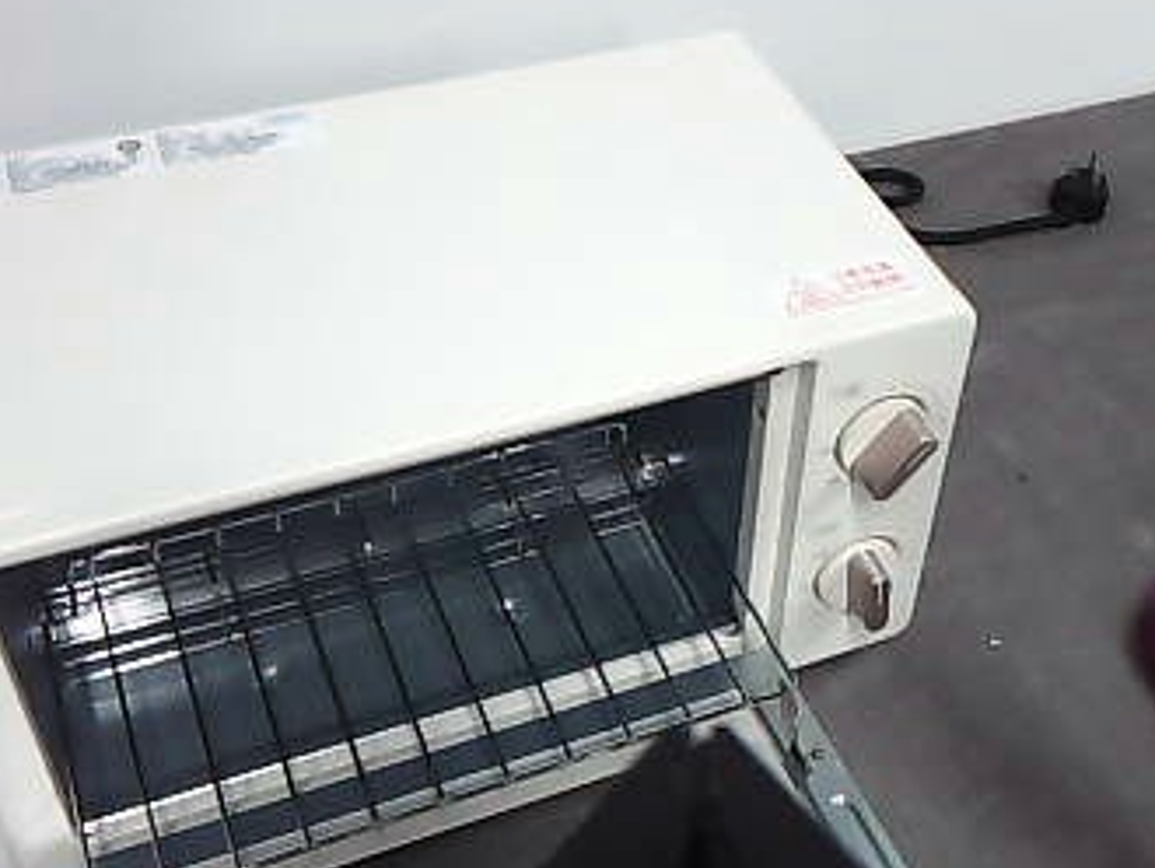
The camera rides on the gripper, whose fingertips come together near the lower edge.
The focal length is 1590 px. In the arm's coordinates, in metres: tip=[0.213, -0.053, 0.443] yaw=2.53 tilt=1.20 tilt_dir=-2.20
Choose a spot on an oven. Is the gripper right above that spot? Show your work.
Oven: pixel (337, 467)
Spot straight below the gripper: below the image
Gap right in the image ≈ -0.102 m
Gap up in the image ≈ 0.285 m
Image right, in the arm's axes = (cos(yaw), sin(yaw)) = (cos(2.53), sin(2.53)) = (-0.819, 0.574)
Image up, in the arm's axes = (-sin(yaw), cos(yaw)) = (-0.574, -0.819)
Move = gap right * image right + gap up * image up = -0.102 * (-0.819, 0.574) + 0.285 * (-0.574, -0.819) = (-0.080, -0.292) m
Goal = tip + move = (0.213, -0.053) + (-0.080, -0.292) = (0.133, -0.345) m
Distance to move = sqrt((-0.080)^2 + (-0.292)^2) = 0.303 m
Lined up (within 0.02 m)? 0.303 >= 0.02, so no
